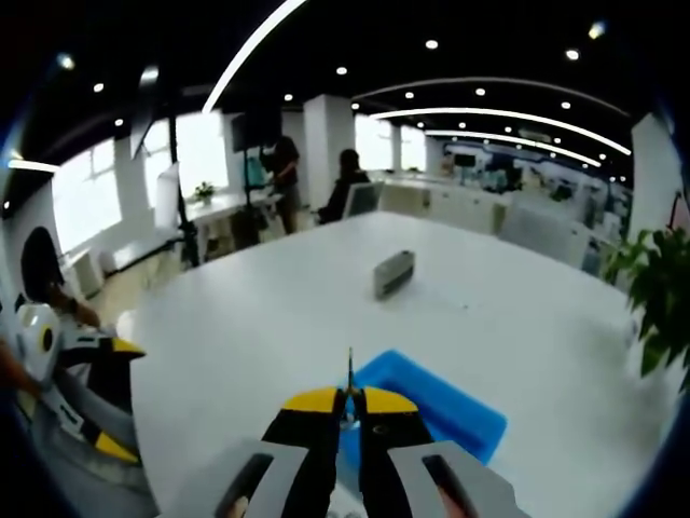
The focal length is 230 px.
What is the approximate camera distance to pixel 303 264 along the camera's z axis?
0.608 m

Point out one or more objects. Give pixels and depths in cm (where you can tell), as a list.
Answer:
- tweezers [350,387]
- container [446,410]: 20.7 cm

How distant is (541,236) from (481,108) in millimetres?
3769

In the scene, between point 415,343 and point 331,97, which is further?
point 331,97

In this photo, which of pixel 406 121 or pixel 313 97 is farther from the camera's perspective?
pixel 406 121

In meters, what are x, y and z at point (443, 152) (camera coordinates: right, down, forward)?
(2.633, -3.359, 5.253)

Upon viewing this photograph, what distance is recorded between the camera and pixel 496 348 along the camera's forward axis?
30.5 cm

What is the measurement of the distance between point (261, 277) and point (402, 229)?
0.574 metres

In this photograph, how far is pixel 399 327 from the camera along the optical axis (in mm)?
375

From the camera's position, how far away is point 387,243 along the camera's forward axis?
29.03 inches

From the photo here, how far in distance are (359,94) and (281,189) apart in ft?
9.005

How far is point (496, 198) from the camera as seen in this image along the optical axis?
84.67 inches

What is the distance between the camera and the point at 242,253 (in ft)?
2.348

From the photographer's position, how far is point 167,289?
0.505 metres

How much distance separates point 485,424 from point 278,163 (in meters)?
2.497

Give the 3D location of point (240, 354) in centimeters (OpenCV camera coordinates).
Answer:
(-17.1, 12.8, 31.9)

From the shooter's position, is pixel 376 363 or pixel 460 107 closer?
pixel 376 363

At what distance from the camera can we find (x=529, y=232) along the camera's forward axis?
3.516ft
